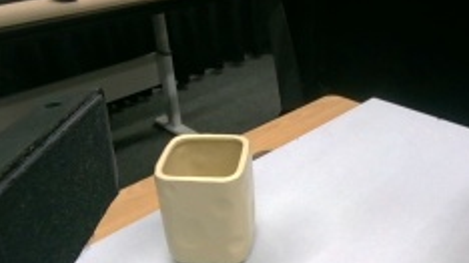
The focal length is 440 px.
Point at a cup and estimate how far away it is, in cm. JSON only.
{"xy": [213, 219], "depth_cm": 39.2}
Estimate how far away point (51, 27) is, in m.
1.070
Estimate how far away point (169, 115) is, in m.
2.026
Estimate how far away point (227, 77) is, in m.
2.721
